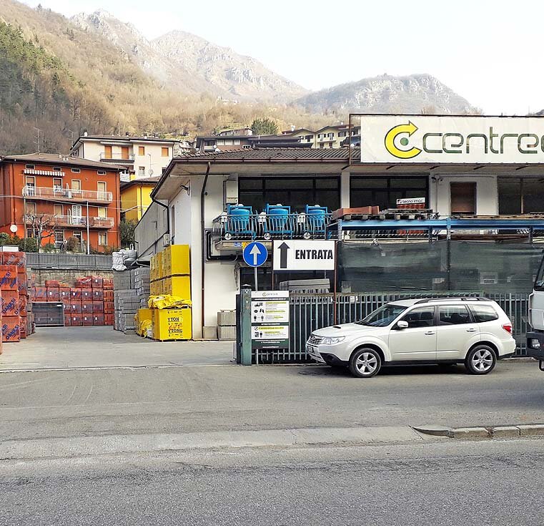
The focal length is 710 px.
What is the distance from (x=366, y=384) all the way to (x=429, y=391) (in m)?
1.31

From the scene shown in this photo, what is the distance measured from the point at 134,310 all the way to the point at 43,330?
8889 millimetres

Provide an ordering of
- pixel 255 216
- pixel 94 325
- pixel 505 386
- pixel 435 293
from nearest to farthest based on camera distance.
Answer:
pixel 505 386 → pixel 435 293 → pixel 255 216 → pixel 94 325

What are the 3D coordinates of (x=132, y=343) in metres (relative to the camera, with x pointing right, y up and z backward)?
(-4.98, -2.88, -25.17)

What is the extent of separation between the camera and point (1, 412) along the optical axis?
10594mm

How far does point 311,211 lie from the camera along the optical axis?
2641 centimetres

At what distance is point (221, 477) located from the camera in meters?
6.77

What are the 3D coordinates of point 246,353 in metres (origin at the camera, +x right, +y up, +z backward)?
(-0.60, -2.11, -16.36)

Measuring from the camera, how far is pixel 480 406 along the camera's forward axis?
10531 mm

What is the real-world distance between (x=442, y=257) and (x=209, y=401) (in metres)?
8.53

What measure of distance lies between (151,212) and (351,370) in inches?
1186

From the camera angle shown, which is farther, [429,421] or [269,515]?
[429,421]

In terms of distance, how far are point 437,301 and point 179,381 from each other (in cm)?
547

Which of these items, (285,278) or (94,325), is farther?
(94,325)

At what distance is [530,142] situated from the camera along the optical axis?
2677cm

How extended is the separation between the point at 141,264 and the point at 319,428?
34.6 metres

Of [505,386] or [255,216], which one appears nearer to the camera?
[505,386]

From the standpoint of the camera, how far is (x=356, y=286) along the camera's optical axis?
17.3 m

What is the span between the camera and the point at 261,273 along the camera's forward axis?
1070 inches

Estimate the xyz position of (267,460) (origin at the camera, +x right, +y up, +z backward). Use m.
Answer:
(-0.05, -2.10, -7.50)

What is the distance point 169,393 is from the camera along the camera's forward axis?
40.4 ft

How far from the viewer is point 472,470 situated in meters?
7.02

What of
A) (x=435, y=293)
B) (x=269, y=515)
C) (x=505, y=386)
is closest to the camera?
(x=269, y=515)
